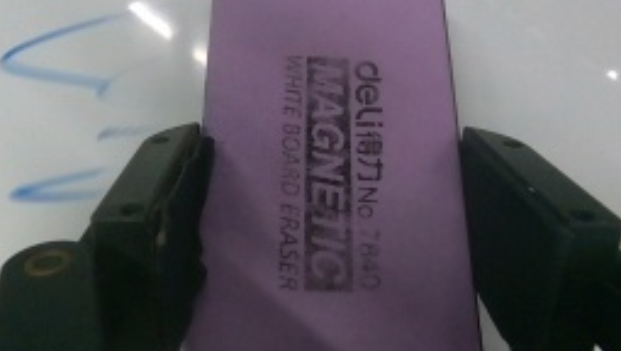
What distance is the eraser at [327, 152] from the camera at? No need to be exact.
The eraser at [327, 152] sits 4 inches from the camera.
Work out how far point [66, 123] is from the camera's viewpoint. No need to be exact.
The z-distance from the camera to point [66, 123] is 5 inches.
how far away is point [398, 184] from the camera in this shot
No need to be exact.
The camera depth at point [398, 184] is 4 inches.
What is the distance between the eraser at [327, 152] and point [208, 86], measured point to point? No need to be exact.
The 3D distance between the eraser at [327, 152] and point [208, 86] comes to 1 inch.
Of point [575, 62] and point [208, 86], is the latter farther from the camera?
Nope
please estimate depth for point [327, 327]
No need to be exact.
Measured from the camera, point [327, 327] is 3 inches away.
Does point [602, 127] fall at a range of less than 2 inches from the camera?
Nope
